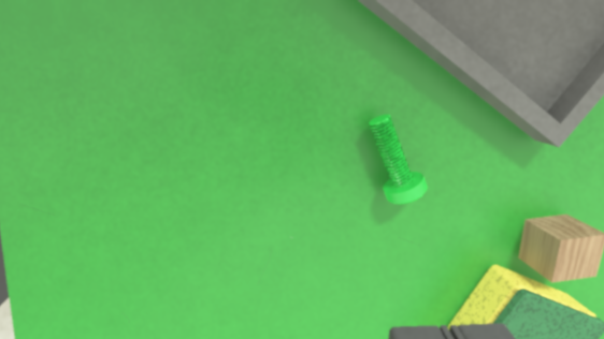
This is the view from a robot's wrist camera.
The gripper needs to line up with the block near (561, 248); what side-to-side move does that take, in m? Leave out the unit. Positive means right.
+0.093
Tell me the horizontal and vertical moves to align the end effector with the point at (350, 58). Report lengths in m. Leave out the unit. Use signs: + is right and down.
-0.013, -0.064
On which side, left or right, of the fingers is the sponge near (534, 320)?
right
